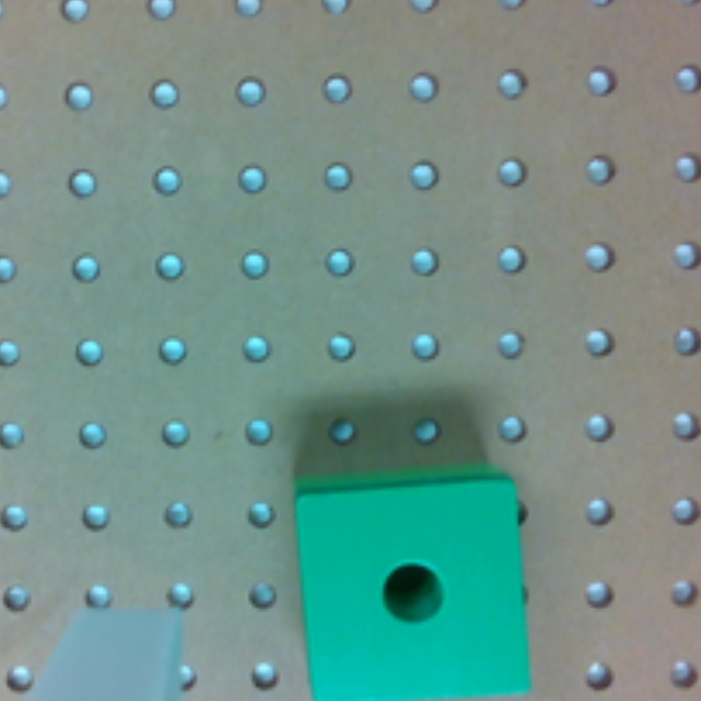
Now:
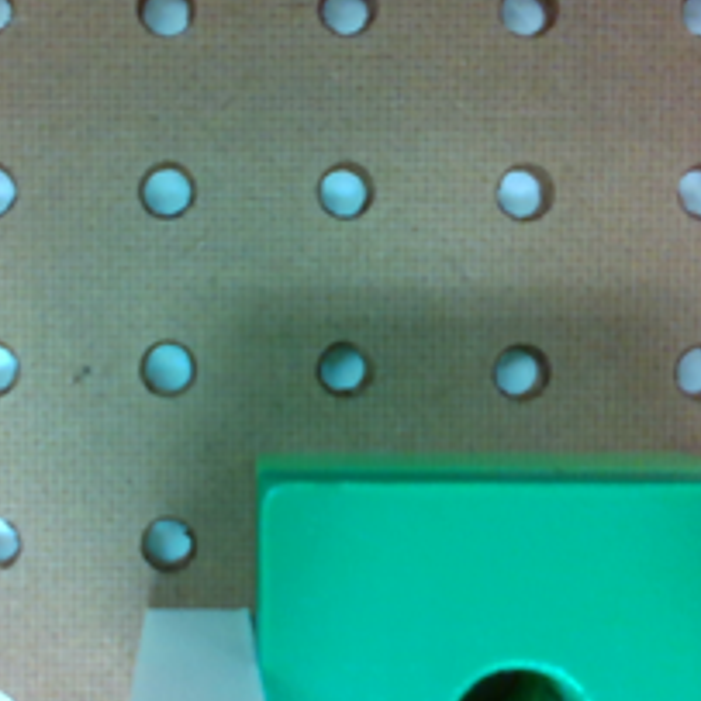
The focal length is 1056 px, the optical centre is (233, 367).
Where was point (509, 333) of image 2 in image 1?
[420, 412]
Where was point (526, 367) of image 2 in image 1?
[430, 428]
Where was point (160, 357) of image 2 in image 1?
[254, 425]
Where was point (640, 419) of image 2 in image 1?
[483, 452]
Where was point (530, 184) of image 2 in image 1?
[428, 341]
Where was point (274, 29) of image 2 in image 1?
[306, 273]
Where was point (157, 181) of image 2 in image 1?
[251, 342]
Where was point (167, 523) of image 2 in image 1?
[260, 504]
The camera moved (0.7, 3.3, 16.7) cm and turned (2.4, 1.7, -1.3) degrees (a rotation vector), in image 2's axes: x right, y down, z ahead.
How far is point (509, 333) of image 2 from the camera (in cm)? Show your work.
In image 1: (420, 412)
Lens distortion: small
With the camera's turn undone = (420, 412) rotated by (-2.4, -1.7, 1.3) degrees = (387, 460)
Parallax in y = 460 - 333 = 127 px
Pixels from centre = 460 - 367 = 93 px
Depth = (focal length × move down - pixels from centre × move ahead) / parallax = (1056 × 3.3 - 93 × 16.7) / 127 = (3484.8 - 1553.1) / 127 = 1931.7 / 127 = 15.2 cm
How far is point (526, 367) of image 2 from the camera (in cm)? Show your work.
In image 1: (430, 428)
Lens distortion: small
With the camera's turn undone = (430, 428) rotated by (-2.4, -1.7, 1.3) degrees = (396, 476)
Parallax in x = 396 - 526 = -130 px
Pixels from centre = 396 - 233 = 163 px
Depth = (focal length × move right - pixels from centre × move ahead) / parallax = (1056 × 0.7 - 163 × 16.7) / (-130) = (739.2 - 2722.1) / (-130) = -1982.9 / (-130) = 15.3 cm
